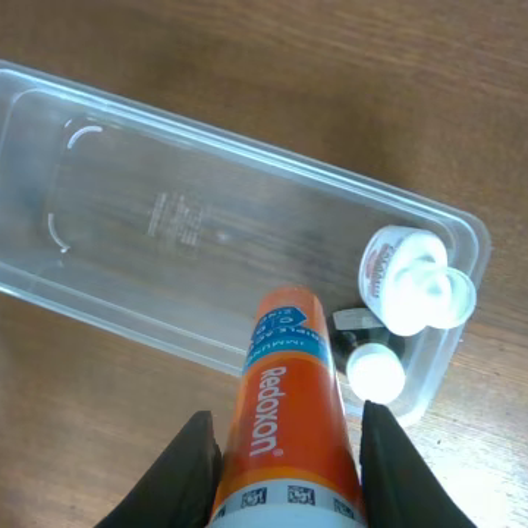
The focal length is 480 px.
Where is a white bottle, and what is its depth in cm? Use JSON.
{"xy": [420, 294], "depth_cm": 25.4}
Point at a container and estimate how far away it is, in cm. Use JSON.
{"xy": [126, 214], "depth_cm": 38.1}
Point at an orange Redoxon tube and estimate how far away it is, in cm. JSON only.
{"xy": [289, 470], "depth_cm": 7.3}
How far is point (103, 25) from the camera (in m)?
0.367
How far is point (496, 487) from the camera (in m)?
0.382
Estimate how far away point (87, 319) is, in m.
0.291
